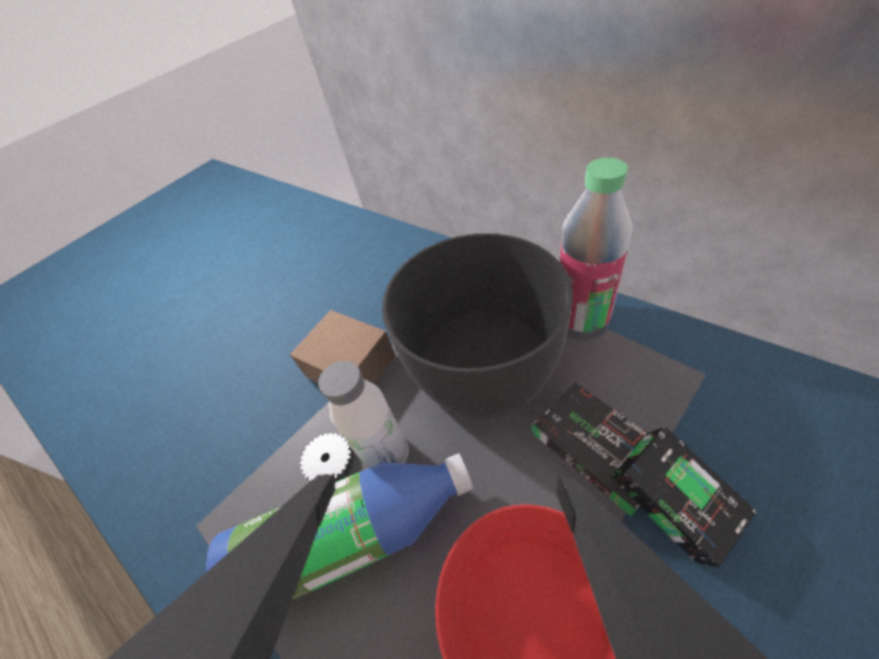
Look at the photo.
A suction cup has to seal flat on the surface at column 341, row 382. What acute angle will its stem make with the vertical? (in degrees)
0 degrees
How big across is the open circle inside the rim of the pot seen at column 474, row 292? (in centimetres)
16.1 cm
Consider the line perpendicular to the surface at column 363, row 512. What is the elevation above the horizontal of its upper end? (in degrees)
74 degrees
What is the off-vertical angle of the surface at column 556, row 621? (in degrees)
90 degrees
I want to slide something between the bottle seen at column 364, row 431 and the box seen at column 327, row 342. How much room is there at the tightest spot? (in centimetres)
4.3 cm
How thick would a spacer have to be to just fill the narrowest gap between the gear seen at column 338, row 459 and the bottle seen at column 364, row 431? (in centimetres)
1.0 cm
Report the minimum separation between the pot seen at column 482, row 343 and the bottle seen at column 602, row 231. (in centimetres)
0.8 cm
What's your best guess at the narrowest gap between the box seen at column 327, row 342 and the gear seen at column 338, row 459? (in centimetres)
4.2 cm
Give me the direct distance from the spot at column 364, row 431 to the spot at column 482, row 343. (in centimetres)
18.7 cm
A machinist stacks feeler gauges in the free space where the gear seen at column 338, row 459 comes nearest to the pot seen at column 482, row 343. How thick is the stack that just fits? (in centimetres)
8.6 cm
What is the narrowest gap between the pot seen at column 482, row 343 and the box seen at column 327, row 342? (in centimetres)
1.9 cm
